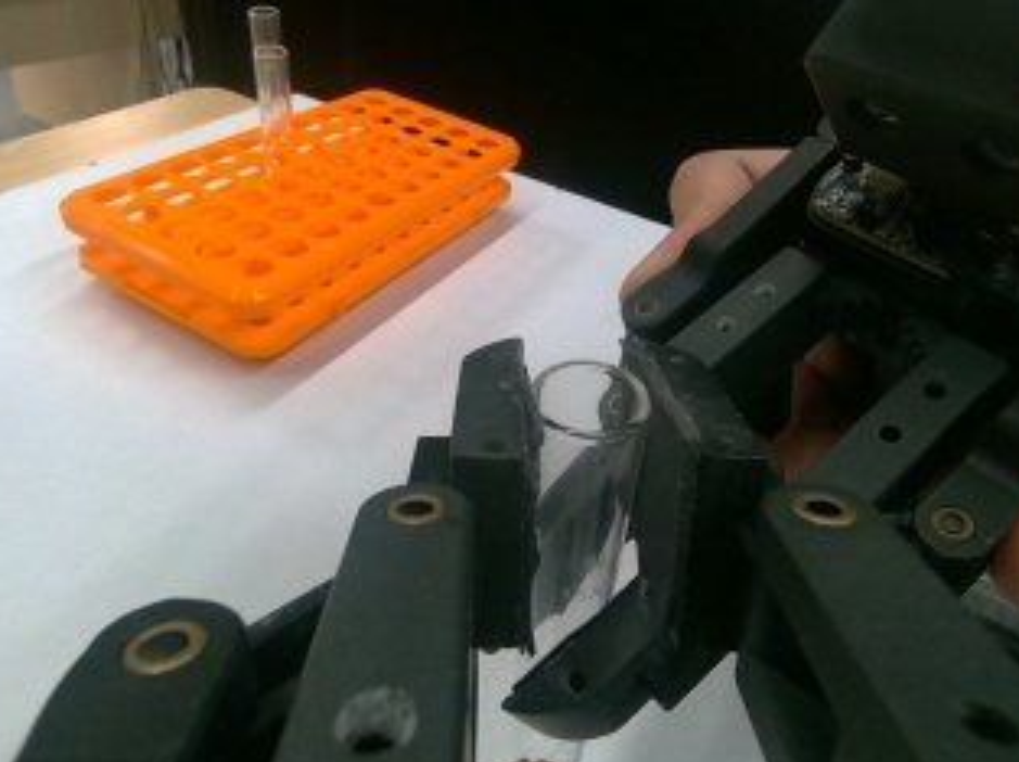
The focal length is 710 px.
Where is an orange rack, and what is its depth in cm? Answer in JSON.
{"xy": [242, 242], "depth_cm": 32.1}
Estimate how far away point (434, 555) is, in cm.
6.7
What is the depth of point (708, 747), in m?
0.23
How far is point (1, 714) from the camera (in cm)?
20.4
